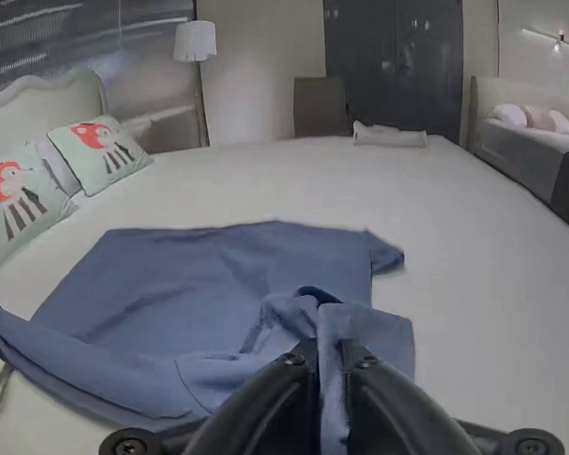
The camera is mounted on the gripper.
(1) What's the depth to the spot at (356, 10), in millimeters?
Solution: 2049 mm
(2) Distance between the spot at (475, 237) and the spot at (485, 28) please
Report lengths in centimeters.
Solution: 303.5 cm
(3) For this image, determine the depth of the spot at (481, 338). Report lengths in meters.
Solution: 0.218 m
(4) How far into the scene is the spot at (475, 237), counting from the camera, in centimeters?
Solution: 38.0 cm
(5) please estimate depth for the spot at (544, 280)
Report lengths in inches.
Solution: 10.1 in
